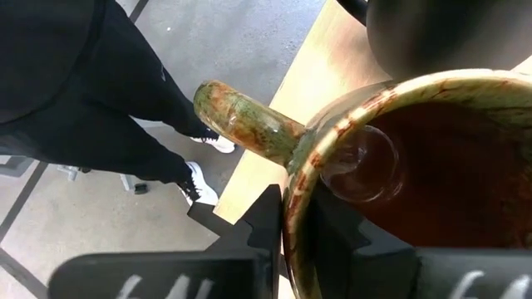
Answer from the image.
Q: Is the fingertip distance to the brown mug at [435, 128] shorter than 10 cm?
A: yes
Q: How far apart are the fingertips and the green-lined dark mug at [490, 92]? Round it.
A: 7 cm away.
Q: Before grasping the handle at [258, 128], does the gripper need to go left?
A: yes
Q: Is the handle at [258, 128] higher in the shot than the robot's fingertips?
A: Yes.
